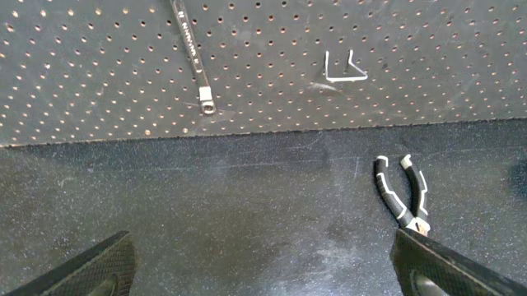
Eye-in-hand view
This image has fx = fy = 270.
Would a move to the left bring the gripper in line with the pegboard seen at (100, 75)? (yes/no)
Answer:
Yes.
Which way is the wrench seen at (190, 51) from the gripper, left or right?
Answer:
Left.
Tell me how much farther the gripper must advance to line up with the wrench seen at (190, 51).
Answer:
Roughly 0.233 meters.
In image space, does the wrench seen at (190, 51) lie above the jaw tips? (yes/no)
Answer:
Yes.
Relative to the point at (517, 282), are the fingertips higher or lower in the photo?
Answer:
Higher.
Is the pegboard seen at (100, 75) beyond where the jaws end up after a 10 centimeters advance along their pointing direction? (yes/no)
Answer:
Yes.
